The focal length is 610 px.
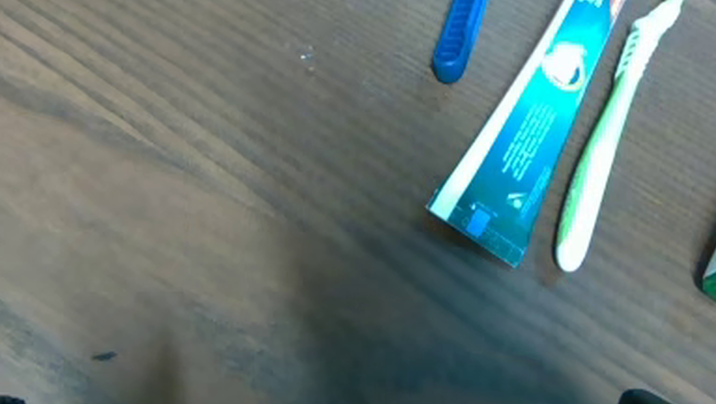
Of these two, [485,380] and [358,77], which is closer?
[485,380]

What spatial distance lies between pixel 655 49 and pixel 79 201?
0.22 m

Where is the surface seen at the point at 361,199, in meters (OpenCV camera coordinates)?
(0.001, -0.001, 0.194)

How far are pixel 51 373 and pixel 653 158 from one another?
8.22 inches

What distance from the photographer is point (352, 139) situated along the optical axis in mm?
203

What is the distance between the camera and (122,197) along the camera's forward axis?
17.8 centimetres

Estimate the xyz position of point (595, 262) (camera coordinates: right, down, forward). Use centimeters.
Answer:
(7.6, 2.0, 20.2)

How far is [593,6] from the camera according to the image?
0.22 metres

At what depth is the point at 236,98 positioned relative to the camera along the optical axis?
0.20 m

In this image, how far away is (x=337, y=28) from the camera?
0.22 meters

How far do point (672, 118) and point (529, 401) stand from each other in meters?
0.12

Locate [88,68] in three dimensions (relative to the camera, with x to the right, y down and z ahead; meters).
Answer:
(-0.089, -0.044, 0.194)

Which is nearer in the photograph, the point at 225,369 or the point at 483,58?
the point at 225,369

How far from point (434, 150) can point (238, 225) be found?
7.1 cm

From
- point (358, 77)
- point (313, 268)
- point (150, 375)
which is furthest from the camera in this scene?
point (358, 77)

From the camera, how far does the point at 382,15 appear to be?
0.750 ft

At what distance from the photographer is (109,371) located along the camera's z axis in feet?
0.51

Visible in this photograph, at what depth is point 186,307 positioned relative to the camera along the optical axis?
0.552 ft

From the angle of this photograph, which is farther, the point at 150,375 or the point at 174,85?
the point at 174,85

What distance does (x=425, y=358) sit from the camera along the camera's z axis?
6.96 inches

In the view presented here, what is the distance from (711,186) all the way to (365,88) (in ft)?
0.42

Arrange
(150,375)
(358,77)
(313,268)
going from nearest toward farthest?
(150,375) < (313,268) < (358,77)

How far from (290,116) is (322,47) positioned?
0.105 ft
